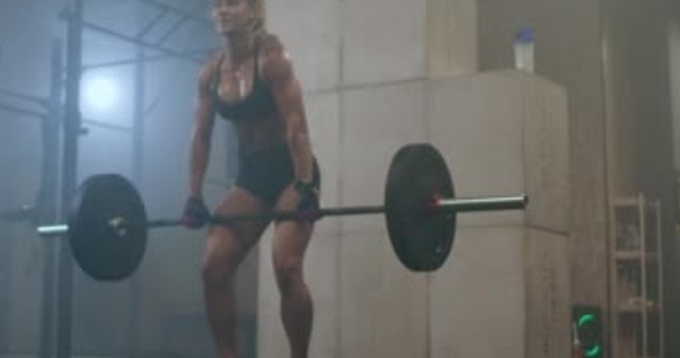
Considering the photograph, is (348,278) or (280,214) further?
(348,278)

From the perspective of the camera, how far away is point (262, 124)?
3.82 metres

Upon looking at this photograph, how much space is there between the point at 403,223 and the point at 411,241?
0.06m

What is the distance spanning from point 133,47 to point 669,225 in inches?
244

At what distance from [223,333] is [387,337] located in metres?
1.55

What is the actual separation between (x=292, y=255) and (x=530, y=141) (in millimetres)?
1781

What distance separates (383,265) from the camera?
209 inches

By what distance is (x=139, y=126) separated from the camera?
40.2ft

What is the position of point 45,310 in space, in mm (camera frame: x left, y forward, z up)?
(2129, 8095, -953)

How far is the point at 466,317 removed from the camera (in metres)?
5.11

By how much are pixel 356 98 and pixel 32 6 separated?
7.43m

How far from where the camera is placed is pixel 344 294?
5403mm

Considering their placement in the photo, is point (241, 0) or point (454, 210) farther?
point (241, 0)

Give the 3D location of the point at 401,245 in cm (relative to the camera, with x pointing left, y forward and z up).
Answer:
(-17, 314, -18)

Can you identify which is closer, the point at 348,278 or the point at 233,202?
the point at 233,202

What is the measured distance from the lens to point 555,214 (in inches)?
210

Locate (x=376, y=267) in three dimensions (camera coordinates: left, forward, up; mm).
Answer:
(-166, 5333, -409)

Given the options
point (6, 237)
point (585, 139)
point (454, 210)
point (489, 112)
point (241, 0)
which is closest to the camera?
point (454, 210)

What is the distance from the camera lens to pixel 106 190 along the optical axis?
148 inches

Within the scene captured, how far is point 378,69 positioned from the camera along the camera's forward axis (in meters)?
5.45

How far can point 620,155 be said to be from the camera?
9.31m

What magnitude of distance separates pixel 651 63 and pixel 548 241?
17.7 ft

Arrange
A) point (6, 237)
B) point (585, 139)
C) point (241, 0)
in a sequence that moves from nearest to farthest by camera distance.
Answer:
point (241, 0) → point (585, 139) → point (6, 237)
